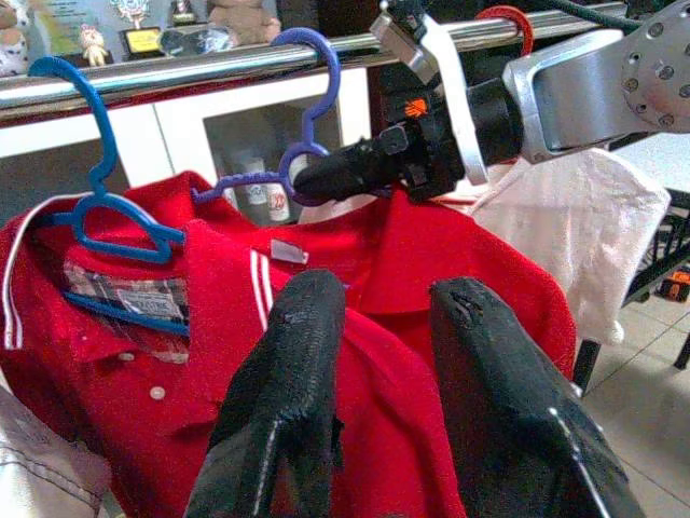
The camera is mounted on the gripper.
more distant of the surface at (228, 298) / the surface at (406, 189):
the surface at (406, 189)
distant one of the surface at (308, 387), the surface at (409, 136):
the surface at (409, 136)
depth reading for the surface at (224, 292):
22 cm
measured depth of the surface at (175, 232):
24 cm
